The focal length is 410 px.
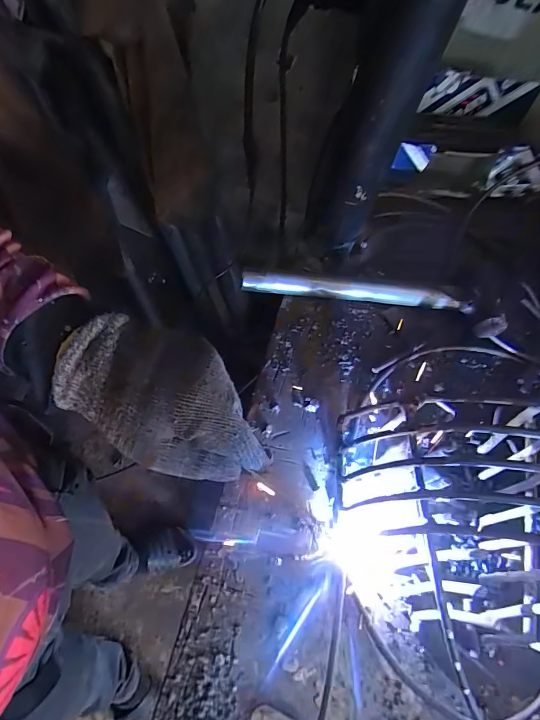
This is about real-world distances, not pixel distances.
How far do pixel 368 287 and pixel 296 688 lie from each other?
31.0 cm

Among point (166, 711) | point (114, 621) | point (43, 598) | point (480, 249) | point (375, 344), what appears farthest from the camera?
point (114, 621)

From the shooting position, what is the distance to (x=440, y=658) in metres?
0.272

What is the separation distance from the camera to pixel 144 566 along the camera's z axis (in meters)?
1.049

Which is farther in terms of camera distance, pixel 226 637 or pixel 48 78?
pixel 48 78

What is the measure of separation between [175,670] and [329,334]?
27.4cm

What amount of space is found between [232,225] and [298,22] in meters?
0.425

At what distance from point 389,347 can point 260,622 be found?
0.244 m

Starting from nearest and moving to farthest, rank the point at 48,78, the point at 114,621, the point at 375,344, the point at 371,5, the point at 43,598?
the point at 43,598, the point at 375,344, the point at 371,5, the point at 48,78, the point at 114,621

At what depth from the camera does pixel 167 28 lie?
0.609 meters

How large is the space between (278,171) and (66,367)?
942 millimetres

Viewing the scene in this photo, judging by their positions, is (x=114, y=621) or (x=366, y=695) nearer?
(x=366, y=695)

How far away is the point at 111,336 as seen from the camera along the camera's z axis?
0.277 metres

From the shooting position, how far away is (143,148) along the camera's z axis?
2.549ft

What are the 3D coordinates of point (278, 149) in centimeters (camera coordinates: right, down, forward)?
(2.2, -50.8, 98.3)

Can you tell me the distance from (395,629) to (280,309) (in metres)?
0.267

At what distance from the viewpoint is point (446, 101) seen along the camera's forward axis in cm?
49.0

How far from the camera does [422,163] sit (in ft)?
1.406

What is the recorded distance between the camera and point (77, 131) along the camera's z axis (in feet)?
3.000

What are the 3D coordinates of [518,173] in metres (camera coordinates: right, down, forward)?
(0.267, -0.200, 0.437)

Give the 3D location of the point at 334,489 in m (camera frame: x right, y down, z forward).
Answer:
(0.049, 0.099, 0.311)

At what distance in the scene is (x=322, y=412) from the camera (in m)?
0.343
